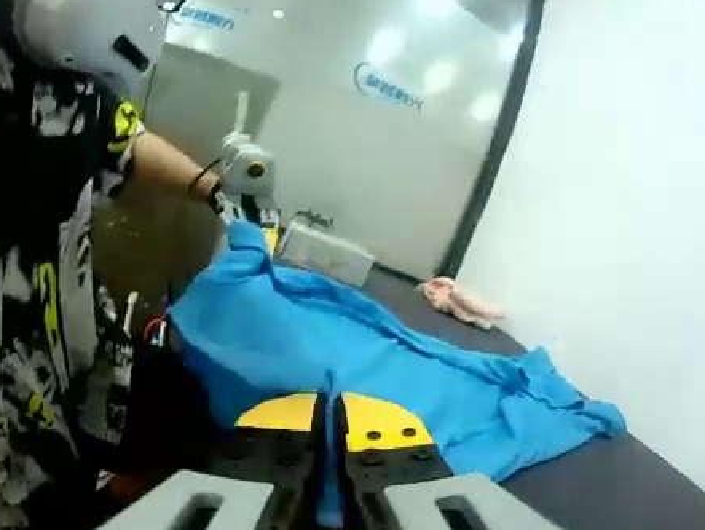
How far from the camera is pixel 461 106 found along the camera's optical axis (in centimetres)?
101.4

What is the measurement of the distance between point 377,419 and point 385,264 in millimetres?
1050

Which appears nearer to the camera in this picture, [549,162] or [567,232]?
[567,232]

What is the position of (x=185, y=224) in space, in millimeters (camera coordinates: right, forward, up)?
(-532, 976, 124)

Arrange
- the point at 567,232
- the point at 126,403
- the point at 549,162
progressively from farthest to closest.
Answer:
the point at 549,162, the point at 567,232, the point at 126,403

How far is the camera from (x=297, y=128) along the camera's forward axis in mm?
943

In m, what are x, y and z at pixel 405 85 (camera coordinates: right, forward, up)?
(0.178, 0.956, 0.569)

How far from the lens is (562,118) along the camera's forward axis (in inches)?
31.28

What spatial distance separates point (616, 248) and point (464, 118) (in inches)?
27.09

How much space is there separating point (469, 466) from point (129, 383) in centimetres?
40.5

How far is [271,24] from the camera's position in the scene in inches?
32.05

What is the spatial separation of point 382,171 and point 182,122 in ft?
2.122

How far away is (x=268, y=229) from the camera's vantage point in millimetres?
442

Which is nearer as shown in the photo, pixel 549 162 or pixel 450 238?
pixel 549 162

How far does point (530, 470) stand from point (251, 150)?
0.506 meters

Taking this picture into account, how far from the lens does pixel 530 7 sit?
3.078 ft

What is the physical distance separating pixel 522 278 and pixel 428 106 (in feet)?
2.018

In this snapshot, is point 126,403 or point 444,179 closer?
point 126,403

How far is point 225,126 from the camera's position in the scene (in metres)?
0.893

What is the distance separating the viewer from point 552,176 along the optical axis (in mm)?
806

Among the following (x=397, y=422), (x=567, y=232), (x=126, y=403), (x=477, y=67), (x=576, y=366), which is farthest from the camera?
(x=477, y=67)

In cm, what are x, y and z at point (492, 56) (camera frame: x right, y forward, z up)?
(52.4, 97.9, 74.5)

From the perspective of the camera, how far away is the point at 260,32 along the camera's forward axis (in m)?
0.817
